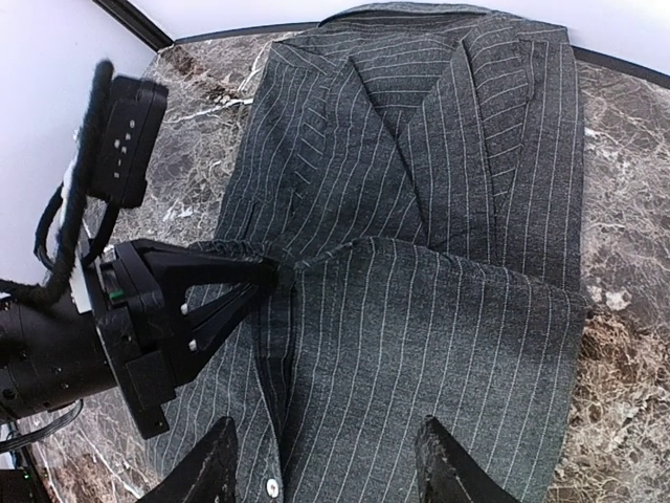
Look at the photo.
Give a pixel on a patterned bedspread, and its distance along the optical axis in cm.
I can't see the patterned bedspread here.
how much left or right till im lined up with the shirt at column 328, row 451
0.1 cm to the right, roughly.
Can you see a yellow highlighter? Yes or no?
no
